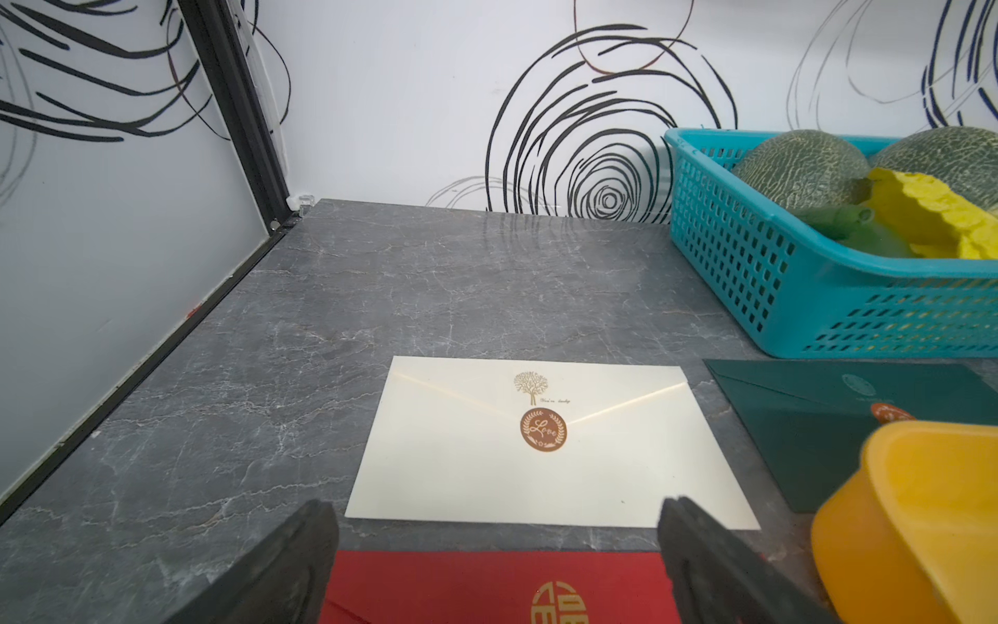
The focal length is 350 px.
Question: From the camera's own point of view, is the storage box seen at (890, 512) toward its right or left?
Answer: right

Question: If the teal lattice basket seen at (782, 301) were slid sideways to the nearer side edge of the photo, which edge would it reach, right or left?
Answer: right

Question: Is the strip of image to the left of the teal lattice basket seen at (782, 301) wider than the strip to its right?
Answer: yes

